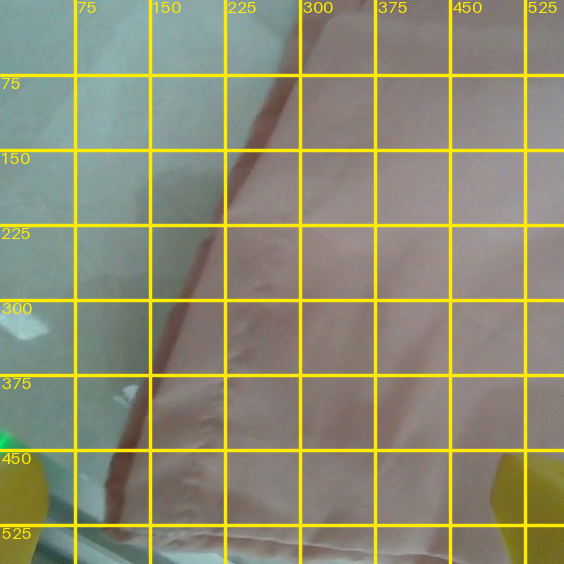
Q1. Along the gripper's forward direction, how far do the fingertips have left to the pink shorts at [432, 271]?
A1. roughly 3.0 in

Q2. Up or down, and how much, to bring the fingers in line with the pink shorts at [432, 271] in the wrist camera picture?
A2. up by 0.5 in

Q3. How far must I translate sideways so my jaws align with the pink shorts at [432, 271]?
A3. right by 2.1 in

